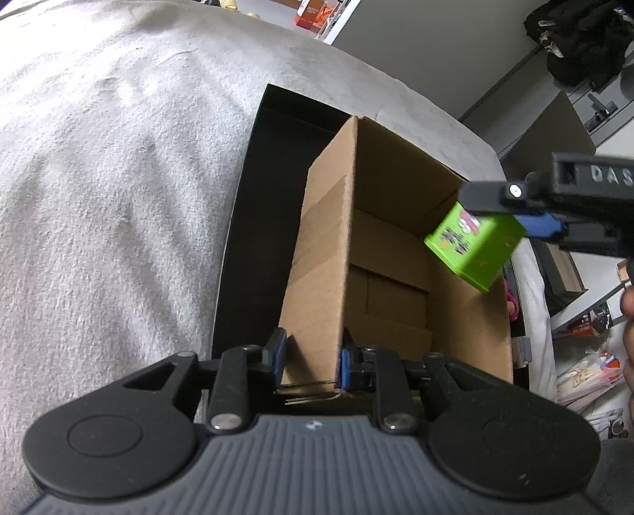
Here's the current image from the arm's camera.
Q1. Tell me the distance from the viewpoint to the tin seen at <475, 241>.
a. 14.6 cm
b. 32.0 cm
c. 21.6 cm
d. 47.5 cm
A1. a

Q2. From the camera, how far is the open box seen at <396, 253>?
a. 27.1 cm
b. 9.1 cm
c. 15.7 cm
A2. a

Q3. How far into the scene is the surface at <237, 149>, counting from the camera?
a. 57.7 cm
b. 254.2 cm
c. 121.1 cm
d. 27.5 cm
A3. d

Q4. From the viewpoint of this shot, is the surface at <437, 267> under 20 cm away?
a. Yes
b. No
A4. b

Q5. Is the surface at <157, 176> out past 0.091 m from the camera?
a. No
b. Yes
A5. b

